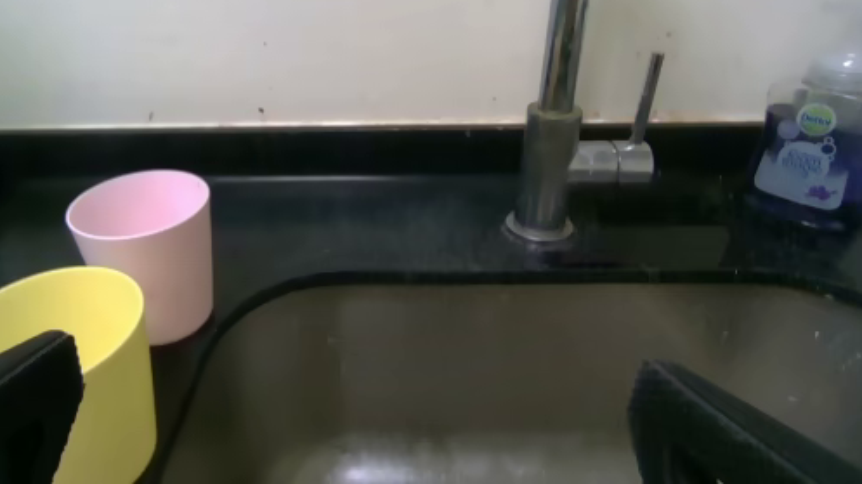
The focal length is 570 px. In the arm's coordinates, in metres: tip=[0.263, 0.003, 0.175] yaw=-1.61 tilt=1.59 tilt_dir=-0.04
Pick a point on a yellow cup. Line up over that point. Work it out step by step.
Yellow cup: pixel (117, 408)
Going straight down, the gripper lands: below the image
Gap right in the image ≈ -0.103 m
Gap up in the image ≈ 0.083 m
Image right, in the arm's axes = (cos(yaw), sin(yaw)) = (cos(-1.61), sin(-1.61)) = (-0.039, -0.999)
Image up, in the arm's axes = (-sin(yaw), cos(yaw)) = (0.999, -0.039)
Move = gap right · image right + gap up · image up = -0.103 · (-0.039, -0.999) + 0.083 · (0.999, -0.039) = (0.087, 0.100) m
Goal = tip + move = (0.263, 0.003) + (0.087, 0.100) = (0.350, 0.103) m
Distance to move = √(0.087² + 0.100²) = 0.133 m
Lined up before moving (within 0.02 m)? 0.133 ≥ 0.02, so no
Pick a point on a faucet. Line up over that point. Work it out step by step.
Faucet: pixel (568, 51)
Going straight down, the gripper lands: below the image
Gap right in the image ≈ 0.139 m
Gap up in the image ≈ 0.312 m
Image right, in the arm's axes = (cos(yaw), sin(yaw)) = (cos(-1.61), sin(-1.61)) = (-0.039, -0.999)
Image up, in the arm's axes = (-sin(yaw), cos(yaw)) = (0.999, -0.039)
Move = gap right · image right + gap up · image up = 0.139 · (-0.039, -0.999) + 0.312 · (0.999, -0.039) = (0.306, -0.151) m
Goal = tip + move = (0.263, 0.003) + (0.306, -0.151) = (0.569, -0.148) m
Distance to move = √(0.306² + (-0.151)²) = 0.341 m
Lined up before moving (within 0.02 m)? 0.341 ≥ 0.02, so no
